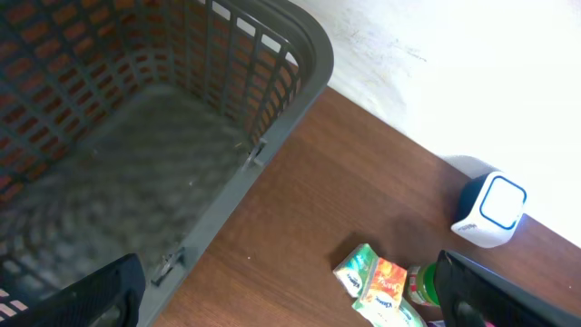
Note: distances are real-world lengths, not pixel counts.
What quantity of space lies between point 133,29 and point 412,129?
0.533 meters

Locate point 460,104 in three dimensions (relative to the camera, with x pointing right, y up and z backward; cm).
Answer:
(30.1, 10.6, -52.1)

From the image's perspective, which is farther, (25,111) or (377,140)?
(377,140)

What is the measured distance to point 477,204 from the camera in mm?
537

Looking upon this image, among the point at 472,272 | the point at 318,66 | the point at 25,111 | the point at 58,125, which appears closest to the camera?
the point at 472,272

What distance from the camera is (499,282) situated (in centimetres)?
7.0

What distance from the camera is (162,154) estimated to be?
46.9 cm

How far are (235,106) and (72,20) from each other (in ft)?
0.736

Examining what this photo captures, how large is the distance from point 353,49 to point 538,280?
587 millimetres

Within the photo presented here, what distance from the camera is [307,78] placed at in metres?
0.289

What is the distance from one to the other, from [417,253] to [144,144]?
1.680 feet

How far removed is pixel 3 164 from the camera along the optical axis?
35.0cm

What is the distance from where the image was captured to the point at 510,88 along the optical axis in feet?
1.486

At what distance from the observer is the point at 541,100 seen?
44.2cm

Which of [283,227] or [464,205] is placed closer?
[283,227]

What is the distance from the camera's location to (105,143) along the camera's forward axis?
1.486ft

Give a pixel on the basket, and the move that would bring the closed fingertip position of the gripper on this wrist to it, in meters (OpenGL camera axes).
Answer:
[271,54], offset (-0.022, 0.161, -0.248)

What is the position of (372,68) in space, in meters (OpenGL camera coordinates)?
(0.153, 0.181, -0.556)
